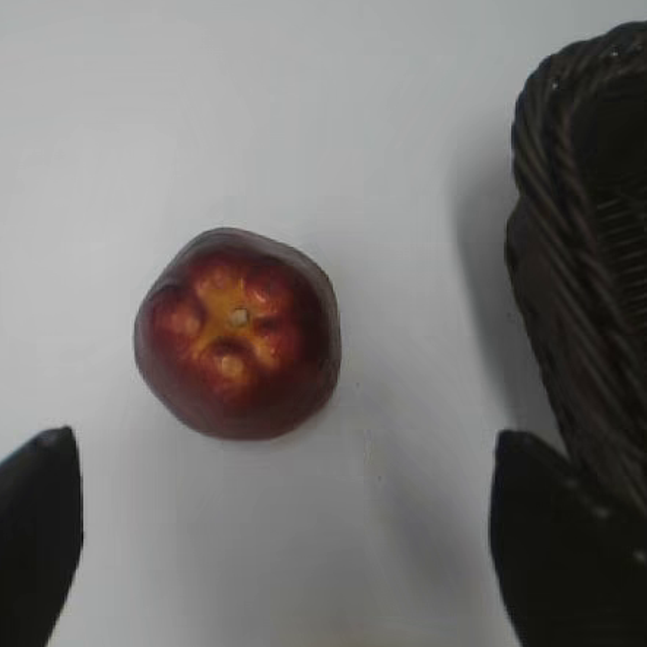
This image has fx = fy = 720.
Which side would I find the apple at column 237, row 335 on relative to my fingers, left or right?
left
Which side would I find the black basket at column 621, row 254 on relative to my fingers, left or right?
right
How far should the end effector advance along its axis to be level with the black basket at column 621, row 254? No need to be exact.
20cm
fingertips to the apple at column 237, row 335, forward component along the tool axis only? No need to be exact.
10cm
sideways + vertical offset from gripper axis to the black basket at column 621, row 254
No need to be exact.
right 15cm; down 3cm
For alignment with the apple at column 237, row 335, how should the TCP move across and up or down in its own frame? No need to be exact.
left 1cm; down 2cm
